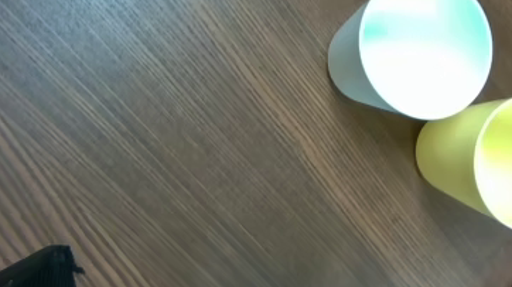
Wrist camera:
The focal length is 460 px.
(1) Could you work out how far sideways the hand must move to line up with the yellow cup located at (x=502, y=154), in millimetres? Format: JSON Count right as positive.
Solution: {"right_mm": 139}
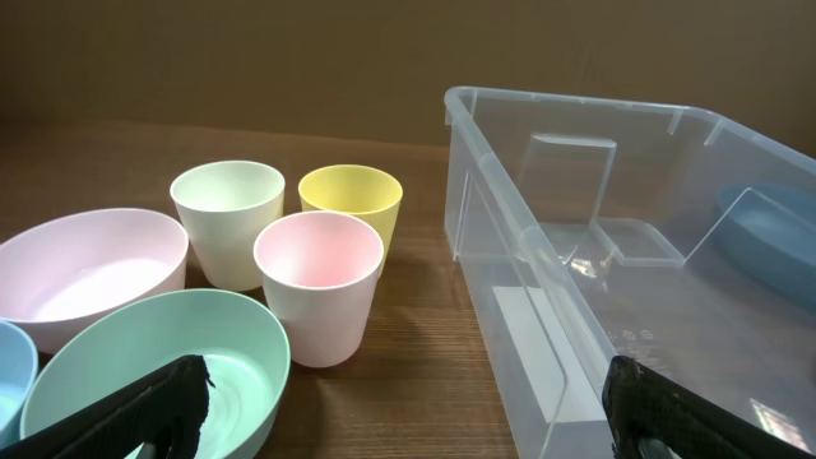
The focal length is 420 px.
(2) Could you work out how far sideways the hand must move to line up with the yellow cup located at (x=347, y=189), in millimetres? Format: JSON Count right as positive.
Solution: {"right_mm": -51}
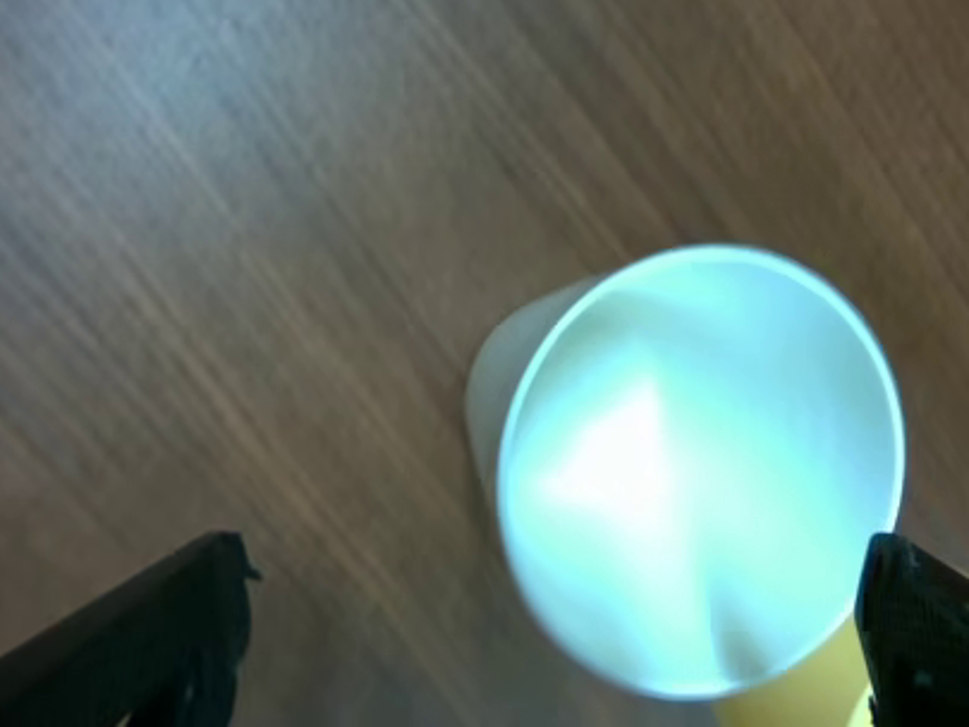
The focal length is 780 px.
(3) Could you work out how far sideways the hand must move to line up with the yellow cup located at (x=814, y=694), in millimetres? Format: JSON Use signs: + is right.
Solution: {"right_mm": 52}
